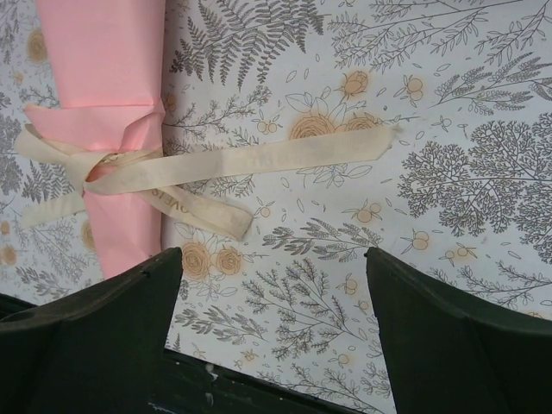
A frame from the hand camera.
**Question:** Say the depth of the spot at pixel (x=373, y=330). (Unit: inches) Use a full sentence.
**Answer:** Relative to the camera, the spot at pixel (x=373, y=330) sits at a depth of 11.2 in.

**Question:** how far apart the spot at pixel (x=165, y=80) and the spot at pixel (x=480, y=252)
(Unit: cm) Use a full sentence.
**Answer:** Measured in 3D, the distance from the spot at pixel (x=165, y=80) to the spot at pixel (x=480, y=252) is 32.2 cm.

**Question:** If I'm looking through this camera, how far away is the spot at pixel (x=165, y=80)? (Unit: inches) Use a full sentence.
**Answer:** From the viewpoint of this photo, the spot at pixel (x=165, y=80) is 13.4 in away.

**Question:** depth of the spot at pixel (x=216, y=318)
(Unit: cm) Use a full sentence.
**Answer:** Measured from the camera, the spot at pixel (x=216, y=318) is 34.7 cm away.

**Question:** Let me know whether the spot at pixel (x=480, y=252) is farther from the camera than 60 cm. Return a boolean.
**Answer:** false

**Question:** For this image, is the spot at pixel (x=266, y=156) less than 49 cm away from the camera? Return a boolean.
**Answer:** true

